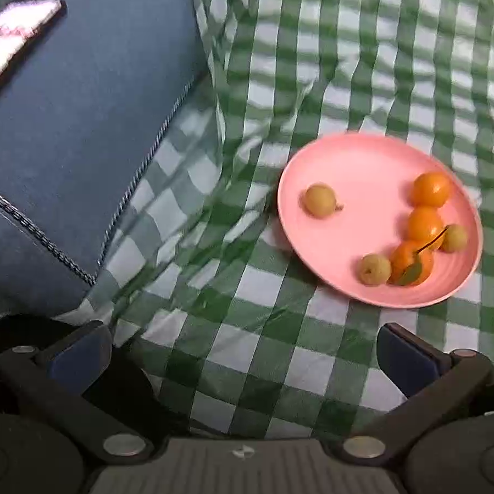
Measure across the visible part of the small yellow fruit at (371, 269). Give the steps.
Physical span ~ 2.9 cm
Opposite edges: (357, 269), (391, 269)
Span in the image = 391 - 357 = 34 px
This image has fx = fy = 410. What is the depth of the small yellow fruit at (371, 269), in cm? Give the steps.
Distance = focal length * physical span / span in the image = 410 * 2.9 / 34 = 35.0 cm
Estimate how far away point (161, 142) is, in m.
0.392
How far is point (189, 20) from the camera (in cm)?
38.7
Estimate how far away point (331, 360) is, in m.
0.301
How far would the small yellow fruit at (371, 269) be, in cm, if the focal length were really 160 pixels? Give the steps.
Distance = focal length * physical span / span in the image = 160 * 2.9 / 34 = 13.6 cm
